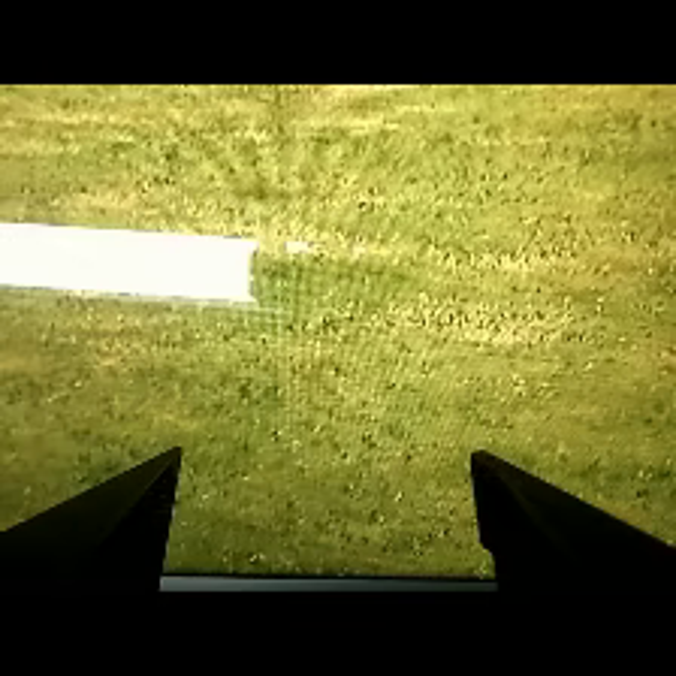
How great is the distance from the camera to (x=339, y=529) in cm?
37.7

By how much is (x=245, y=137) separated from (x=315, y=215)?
0.047 meters

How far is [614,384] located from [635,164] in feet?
0.340

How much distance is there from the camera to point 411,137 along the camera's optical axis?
32.3cm

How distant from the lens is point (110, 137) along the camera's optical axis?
0.326m

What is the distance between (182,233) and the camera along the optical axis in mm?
337

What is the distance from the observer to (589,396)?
0.353m

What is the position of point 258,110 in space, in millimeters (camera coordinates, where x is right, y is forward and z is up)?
(-25, 322, 107)

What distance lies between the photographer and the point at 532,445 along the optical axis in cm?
36.1

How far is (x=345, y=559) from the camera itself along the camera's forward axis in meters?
0.382

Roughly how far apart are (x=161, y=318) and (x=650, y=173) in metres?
0.234

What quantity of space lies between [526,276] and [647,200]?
62mm

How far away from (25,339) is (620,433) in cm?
29.5

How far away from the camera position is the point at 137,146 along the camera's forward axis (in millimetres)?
327

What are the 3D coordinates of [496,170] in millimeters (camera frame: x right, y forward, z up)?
(81, 326, 81)

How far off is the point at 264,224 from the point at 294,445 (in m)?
0.111

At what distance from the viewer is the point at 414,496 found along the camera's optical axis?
14.59 inches

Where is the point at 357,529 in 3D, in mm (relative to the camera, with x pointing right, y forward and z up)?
(22, 377, -94)
